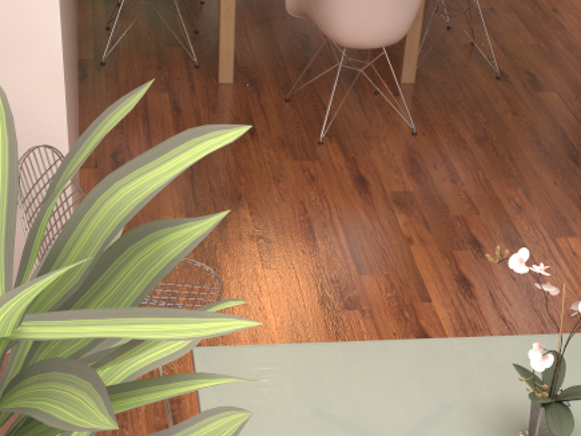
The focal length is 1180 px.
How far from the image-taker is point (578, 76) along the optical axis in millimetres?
6540

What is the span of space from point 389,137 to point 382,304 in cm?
145

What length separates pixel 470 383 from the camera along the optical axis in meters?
3.16

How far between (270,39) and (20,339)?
5708 mm

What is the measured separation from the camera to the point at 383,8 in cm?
537

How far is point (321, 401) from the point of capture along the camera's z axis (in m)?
3.05

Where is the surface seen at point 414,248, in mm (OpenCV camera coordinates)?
(510, 124, 4867)

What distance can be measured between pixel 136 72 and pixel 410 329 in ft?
8.23

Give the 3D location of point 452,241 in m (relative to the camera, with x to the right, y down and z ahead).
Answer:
(0.67, 0.10, 4.93)

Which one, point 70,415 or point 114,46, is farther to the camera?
point 114,46

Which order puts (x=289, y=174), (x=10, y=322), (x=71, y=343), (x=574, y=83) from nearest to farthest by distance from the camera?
(x=10, y=322)
(x=71, y=343)
(x=289, y=174)
(x=574, y=83)

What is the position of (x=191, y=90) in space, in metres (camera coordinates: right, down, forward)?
(-0.49, -0.63, 6.07)

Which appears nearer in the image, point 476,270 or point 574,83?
point 476,270

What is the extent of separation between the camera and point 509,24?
7154 millimetres

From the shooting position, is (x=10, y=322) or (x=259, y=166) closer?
(x=10, y=322)

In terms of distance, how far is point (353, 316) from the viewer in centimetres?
440

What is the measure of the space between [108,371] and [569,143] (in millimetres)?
4776

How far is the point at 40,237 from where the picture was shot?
116 cm

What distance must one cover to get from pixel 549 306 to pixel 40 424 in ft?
11.7

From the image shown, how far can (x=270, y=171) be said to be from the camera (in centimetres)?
537

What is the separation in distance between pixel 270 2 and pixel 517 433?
15.3 ft

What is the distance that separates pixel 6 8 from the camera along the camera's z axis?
3.50m

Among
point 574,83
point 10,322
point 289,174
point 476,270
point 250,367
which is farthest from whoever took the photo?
point 574,83
